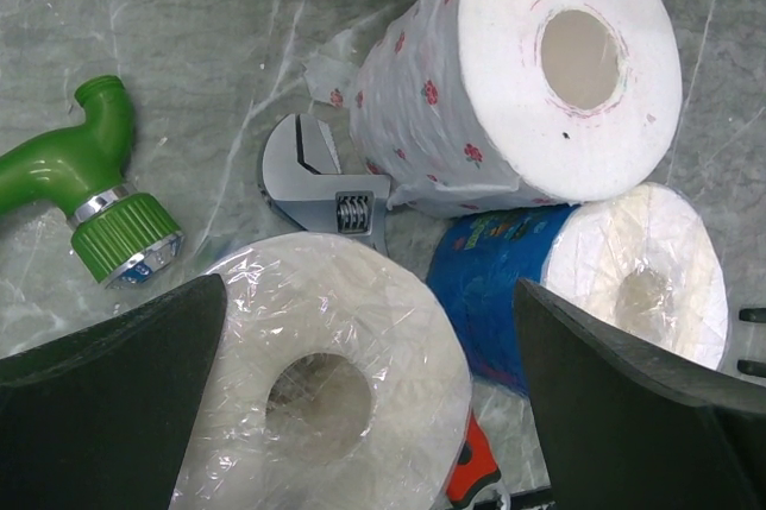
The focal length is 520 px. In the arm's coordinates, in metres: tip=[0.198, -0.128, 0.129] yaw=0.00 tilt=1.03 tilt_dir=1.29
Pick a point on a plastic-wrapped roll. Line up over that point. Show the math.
Plastic-wrapped roll: at (515, 105)
Where the gripper would land: (343, 286)
Error right in the image ≈ 0.058 m
Error up in the image ≈ 0.064 m
Image right, in the arm's axes = (cos(yaw), sin(yaw)) = (cos(0.00), sin(0.00)) = (1.000, 0.000)
Image up, in the arm's axes = (-sin(yaw), cos(yaw)) = (0.000, 1.000)
Move = error right * image right + error up * image up = 0.058 * (1.000, 0.000) + 0.064 * (0.000, 1.000) = (0.058, 0.064) m
New position = tip + move = (0.198, -0.128) + (0.058, 0.064) = (0.256, -0.064) m
Distance to move = sqrt(0.058^2 + 0.064^2) = 0.086 m
Lined up already (within 0.02 m)? 0.086 >= 0.02, so no
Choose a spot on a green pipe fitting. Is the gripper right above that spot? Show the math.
Green pipe fitting: at (60, 170)
Where the gripper would land: (343, 286)
Error right in the image ≈ -0.092 m
Error up in the image ≈ 0.043 m
Image right, in the arm's axes = (cos(yaw), sin(yaw)) = (cos(0.00), sin(0.00)) = (1.000, 0.000)
Image up, in the arm's axes = (-sin(yaw), cos(yaw)) = (0.000, 1.000)
Move = error right * image right + error up * image up = -0.092 * (1.000, 0.000) + 0.043 * (0.000, 1.000) = (-0.092, 0.043) m
New position = tip + move = (0.198, -0.128) + (-0.092, 0.043) = (0.106, -0.085) m
Distance to move = sqrt((-0.092)^2 + 0.043^2) = 0.102 m
Lined up (within 0.02 m)? 0.102 >= 0.02, so no
